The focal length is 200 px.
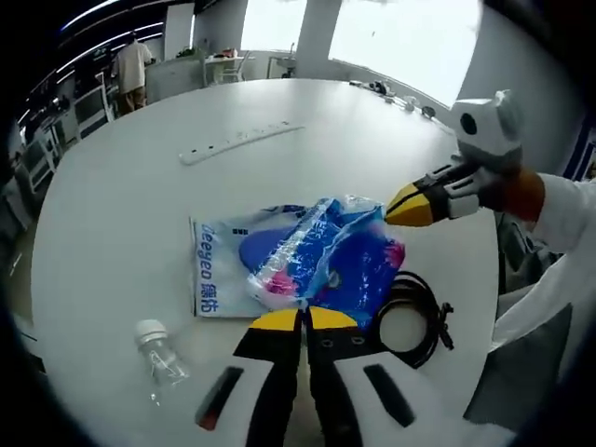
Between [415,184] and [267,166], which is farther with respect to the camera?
[267,166]

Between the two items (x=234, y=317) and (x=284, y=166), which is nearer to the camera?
(x=234, y=317)

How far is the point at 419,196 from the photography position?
0.166 m

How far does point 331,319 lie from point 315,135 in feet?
1.338

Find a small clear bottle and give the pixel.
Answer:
(160, 357)

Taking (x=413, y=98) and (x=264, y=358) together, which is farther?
(x=413, y=98)

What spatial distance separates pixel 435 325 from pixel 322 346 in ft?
0.592

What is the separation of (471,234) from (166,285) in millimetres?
523

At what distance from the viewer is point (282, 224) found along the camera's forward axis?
0.226 meters

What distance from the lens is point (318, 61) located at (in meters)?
2.120

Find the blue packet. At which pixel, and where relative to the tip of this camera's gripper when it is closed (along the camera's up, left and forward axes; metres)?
(328, 264), offset (0.017, -0.021, 0.025)

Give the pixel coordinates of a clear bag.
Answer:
[229,265]

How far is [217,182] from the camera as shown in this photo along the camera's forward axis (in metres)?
0.267

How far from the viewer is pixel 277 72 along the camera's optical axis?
238.6cm

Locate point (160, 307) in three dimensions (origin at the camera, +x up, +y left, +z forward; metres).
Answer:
(-0.085, 0.143, 0.143)

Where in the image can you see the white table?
(120, 205)

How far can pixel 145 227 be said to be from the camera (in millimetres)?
194

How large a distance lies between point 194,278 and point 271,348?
124mm

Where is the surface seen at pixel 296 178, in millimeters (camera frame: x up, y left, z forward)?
(68, 12, 301)

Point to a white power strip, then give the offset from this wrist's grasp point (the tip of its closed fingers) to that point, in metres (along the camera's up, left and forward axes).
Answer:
(238, 143), offset (0.201, 0.123, 0.219)

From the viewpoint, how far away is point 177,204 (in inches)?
8.93

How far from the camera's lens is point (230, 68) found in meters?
2.301

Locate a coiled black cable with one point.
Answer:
[414, 317]
